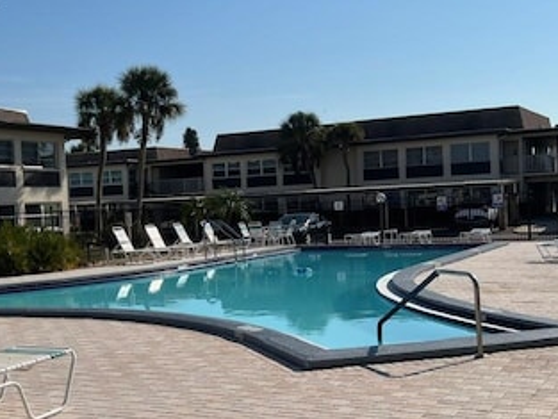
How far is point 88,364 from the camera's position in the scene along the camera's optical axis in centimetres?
903

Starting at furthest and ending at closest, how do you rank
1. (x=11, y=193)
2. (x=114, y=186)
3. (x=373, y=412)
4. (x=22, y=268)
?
1. (x=114, y=186)
2. (x=11, y=193)
3. (x=22, y=268)
4. (x=373, y=412)

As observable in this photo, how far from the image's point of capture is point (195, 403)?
6963 millimetres

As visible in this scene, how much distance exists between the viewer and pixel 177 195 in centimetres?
4965

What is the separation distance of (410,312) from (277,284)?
8026 millimetres

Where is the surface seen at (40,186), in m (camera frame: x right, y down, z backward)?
(-8.65, -0.84, -31.13)

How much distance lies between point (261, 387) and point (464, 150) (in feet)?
121

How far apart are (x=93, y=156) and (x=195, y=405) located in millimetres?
46694

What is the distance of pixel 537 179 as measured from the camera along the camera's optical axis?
42853 mm

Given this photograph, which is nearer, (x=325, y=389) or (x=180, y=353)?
(x=325, y=389)

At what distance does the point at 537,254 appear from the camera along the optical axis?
79.3 feet

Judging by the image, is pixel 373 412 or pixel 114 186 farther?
pixel 114 186

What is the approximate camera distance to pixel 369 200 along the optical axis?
42.2 m

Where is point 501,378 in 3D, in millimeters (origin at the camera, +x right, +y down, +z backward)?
(1877, 1437, -7569)

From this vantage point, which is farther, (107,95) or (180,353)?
(107,95)

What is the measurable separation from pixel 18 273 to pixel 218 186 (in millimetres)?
26713

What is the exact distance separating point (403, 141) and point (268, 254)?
55.0ft

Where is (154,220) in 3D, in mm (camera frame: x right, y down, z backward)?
(-6296, 539, -43720)

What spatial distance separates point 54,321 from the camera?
13143 mm

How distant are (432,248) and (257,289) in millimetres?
11421

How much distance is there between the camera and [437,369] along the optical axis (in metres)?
8.06

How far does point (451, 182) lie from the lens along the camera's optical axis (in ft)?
136

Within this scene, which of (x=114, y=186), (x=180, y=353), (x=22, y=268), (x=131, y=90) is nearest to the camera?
(x=180, y=353)
